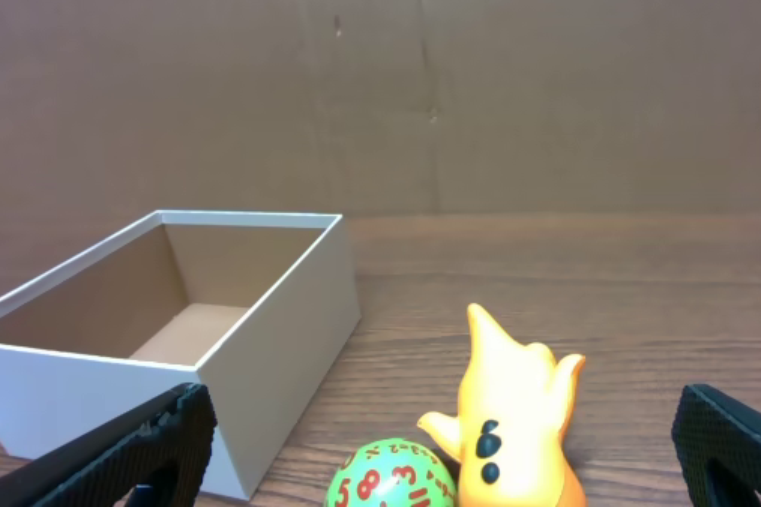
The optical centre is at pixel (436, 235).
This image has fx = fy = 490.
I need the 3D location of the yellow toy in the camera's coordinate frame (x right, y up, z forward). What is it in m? (0.041, -0.093, 0.251)
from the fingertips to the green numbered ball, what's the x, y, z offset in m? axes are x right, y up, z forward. (-0.019, -0.074, 0.124)
